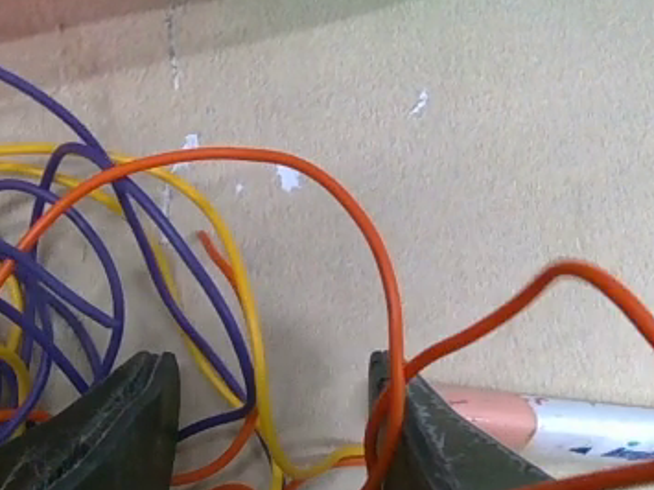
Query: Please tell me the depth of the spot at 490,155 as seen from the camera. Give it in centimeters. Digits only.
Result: 19
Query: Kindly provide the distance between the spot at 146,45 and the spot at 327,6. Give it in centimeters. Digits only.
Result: 4
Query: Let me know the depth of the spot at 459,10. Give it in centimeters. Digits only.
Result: 19
